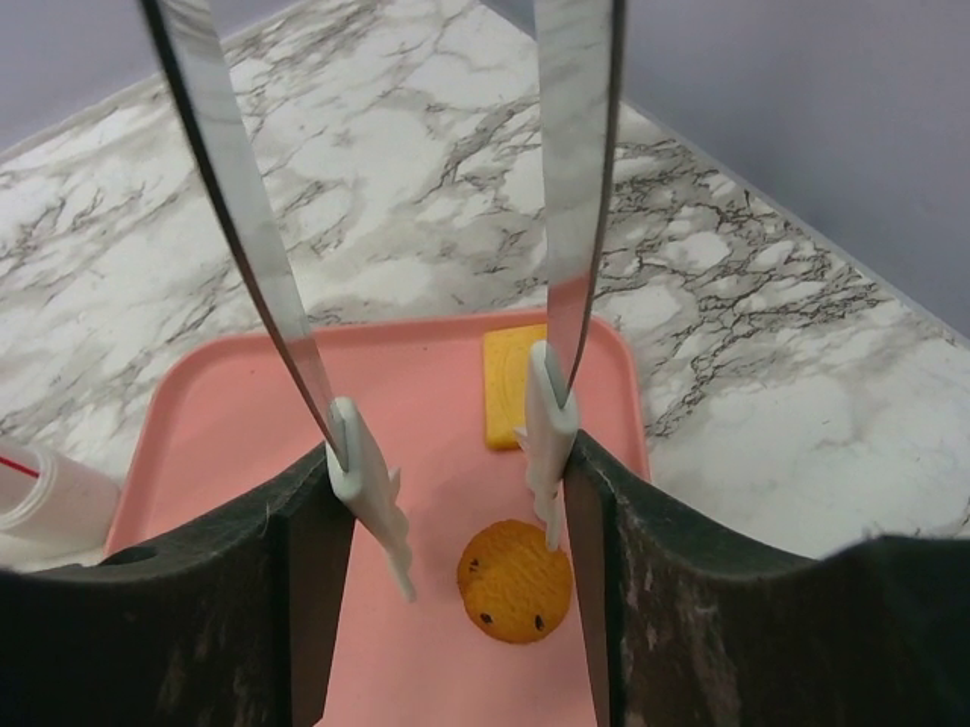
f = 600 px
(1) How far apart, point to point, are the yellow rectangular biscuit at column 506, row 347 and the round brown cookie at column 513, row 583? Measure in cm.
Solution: 10.0cm
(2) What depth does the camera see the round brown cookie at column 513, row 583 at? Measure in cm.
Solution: 21.6cm
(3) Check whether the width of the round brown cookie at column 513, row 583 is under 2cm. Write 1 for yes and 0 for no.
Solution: 0
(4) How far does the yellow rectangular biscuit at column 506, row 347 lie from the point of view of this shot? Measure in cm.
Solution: 26.3cm
